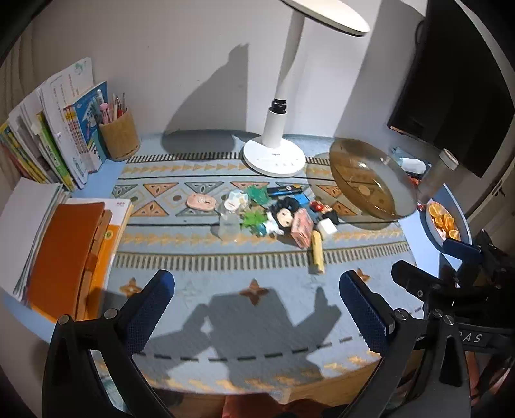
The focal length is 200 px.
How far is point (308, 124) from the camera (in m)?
0.523
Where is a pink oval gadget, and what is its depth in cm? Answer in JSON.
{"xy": [202, 202], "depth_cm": 37.0}
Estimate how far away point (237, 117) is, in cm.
49.7
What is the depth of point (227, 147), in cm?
50.0
